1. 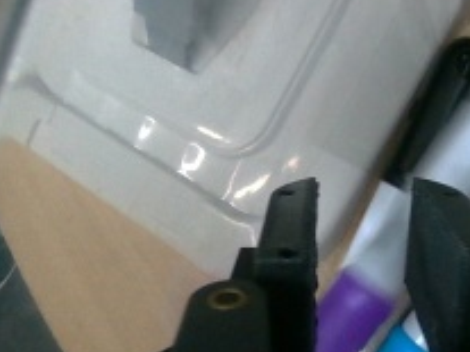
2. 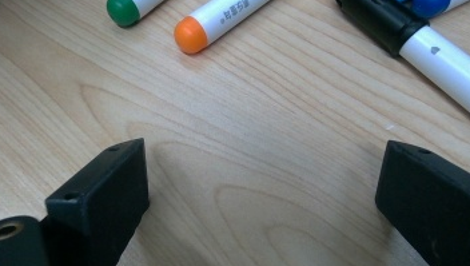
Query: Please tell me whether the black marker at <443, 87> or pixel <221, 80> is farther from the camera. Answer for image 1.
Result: pixel <221, 80>
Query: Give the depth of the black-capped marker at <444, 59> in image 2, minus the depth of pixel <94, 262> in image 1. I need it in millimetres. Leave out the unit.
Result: -93
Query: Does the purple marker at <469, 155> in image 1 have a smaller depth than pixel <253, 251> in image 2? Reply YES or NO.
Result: NO
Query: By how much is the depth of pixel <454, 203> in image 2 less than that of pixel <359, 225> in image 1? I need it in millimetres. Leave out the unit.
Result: 88
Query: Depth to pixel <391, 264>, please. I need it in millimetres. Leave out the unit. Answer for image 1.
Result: 137
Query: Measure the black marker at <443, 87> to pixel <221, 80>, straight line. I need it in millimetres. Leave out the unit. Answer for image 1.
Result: 79
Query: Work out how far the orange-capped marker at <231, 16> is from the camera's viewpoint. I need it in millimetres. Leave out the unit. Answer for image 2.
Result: 132
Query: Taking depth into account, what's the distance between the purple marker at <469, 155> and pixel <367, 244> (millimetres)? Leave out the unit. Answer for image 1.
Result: 39
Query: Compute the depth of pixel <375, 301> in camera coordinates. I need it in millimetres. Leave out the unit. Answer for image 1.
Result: 140
